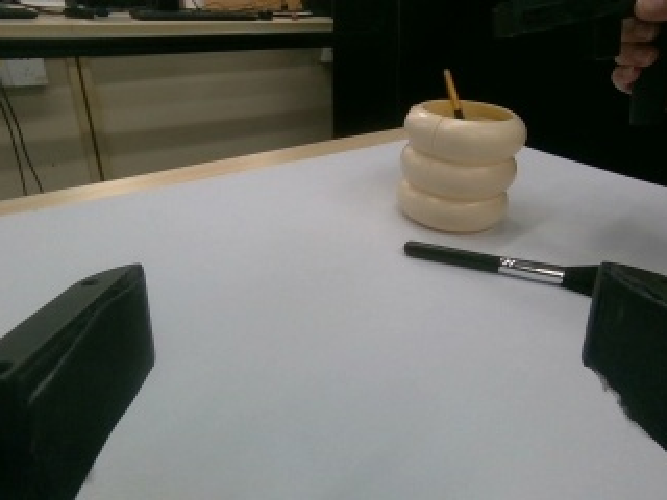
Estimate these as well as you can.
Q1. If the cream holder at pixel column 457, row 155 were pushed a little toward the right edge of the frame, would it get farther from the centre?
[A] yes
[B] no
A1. A

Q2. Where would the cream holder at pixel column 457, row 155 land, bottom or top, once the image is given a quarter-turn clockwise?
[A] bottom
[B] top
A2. A

